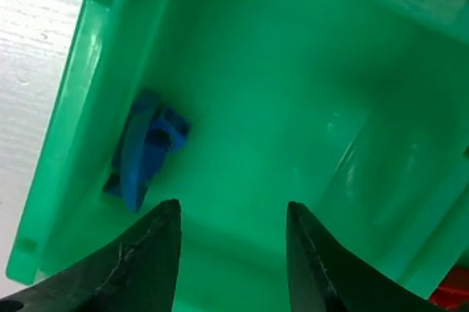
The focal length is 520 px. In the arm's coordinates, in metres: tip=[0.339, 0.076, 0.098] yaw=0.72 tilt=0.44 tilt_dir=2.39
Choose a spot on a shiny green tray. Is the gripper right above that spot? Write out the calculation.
Shiny green tray: at (69, 99)
Spot straight below the gripper: (249, 108)
Error right in the picture ≈ -0.046 m
Error up in the picture ≈ 0.031 m
Picture right, in the arm's axes = (cos(yaw), sin(yaw)) = (cos(0.72), sin(0.72)) = (0.752, 0.659)
Picture up, in the arm's axes = (-sin(yaw), cos(yaw)) = (-0.659, 0.752)
Move = error right × picture right + error up × picture up = -0.046 × (0.752, 0.659) + 0.031 × (-0.659, 0.752) = (-0.055, -0.007) m
New position = tip + move = (0.339, 0.076) + (-0.055, -0.007) = (0.284, 0.069) m
Length of the move = √((-0.055)² + (-0.007)²) = 0.055 m
Lined up (within 0.02 m)? 0.055 ≥ 0.02, so no
